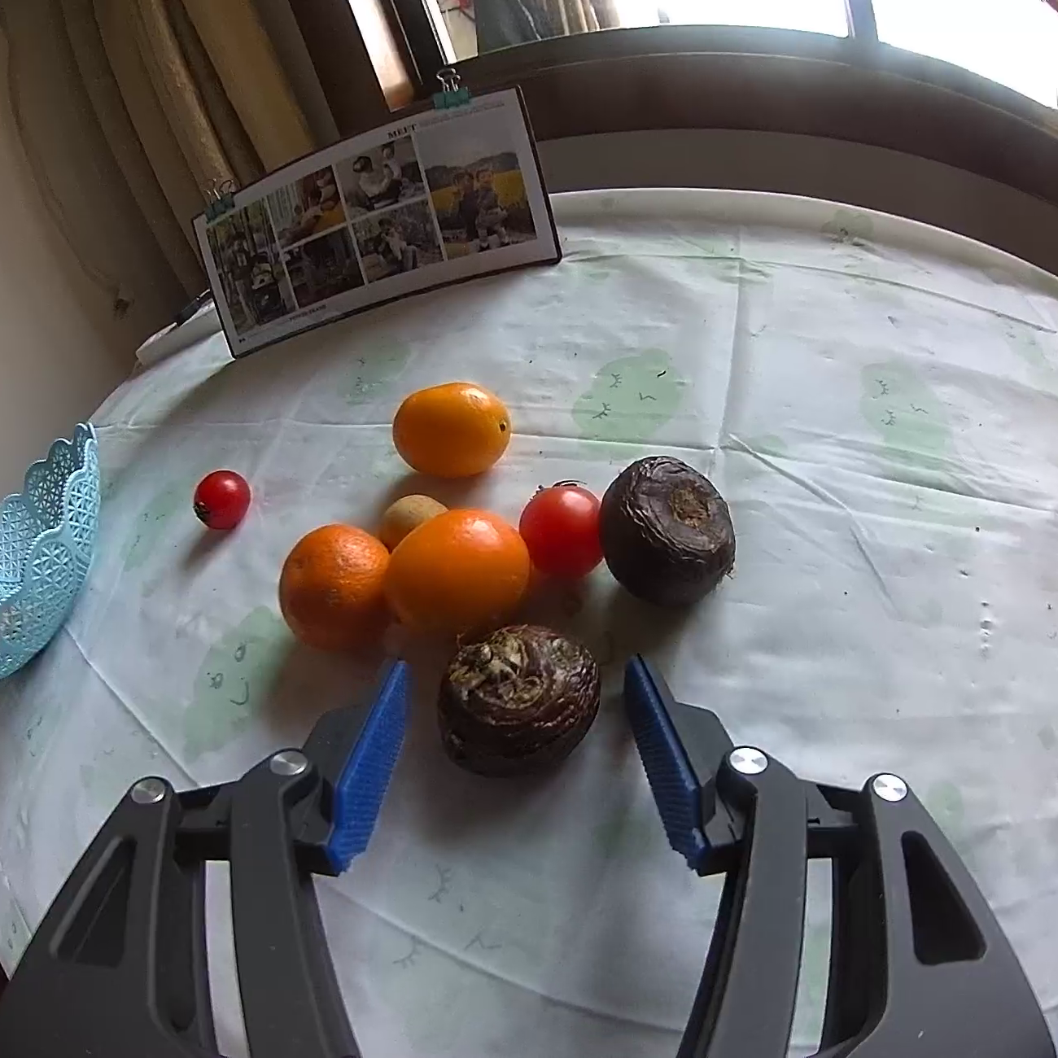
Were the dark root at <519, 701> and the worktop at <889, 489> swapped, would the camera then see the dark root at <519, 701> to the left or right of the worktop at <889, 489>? right
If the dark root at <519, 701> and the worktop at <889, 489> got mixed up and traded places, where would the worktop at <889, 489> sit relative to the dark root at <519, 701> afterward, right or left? left
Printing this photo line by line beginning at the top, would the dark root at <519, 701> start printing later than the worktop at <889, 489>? yes
